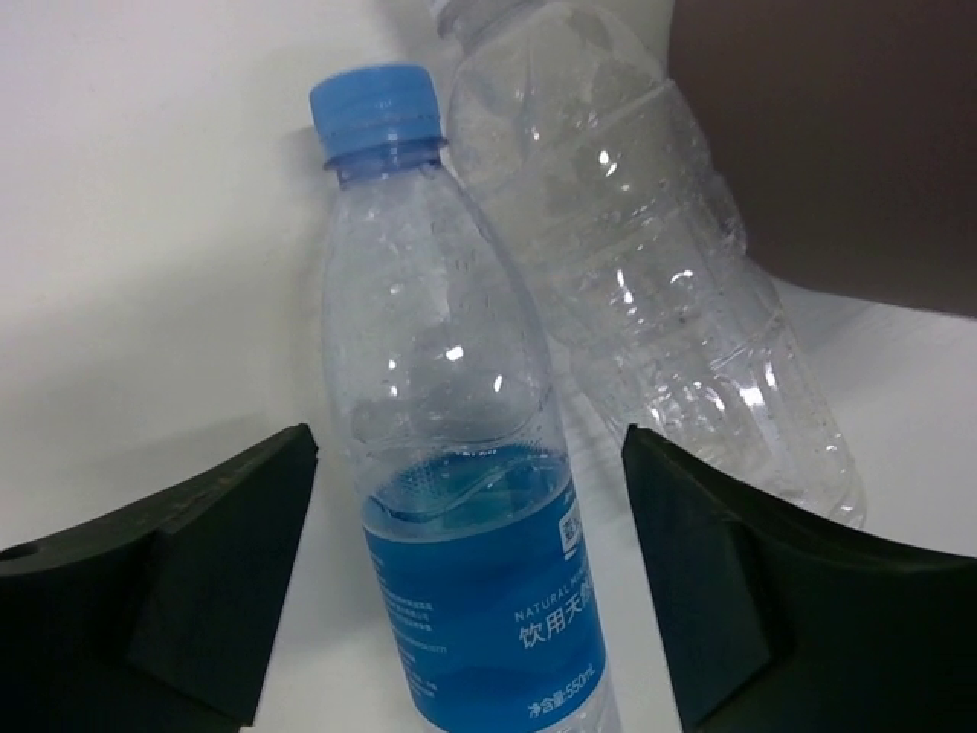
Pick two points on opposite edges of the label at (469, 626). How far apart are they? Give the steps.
True size ≈ 5.6 cm
Edge pixels: (399, 644), (592, 597)
Size in pixels = √((592 − 399)² + (644 − 597)²) = 199 px
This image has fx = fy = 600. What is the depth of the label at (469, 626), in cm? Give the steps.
Depth = focal length × true size / size in pixels = 600 × 5.6 / 199 = 16.9 cm
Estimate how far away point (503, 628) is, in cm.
15.5
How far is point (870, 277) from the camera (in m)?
0.16
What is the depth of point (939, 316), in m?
0.24
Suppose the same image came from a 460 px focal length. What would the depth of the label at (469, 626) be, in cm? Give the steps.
Depth = focal length × true size / size in pixels = 460 × 5.6 / 199 = 12.9 cm
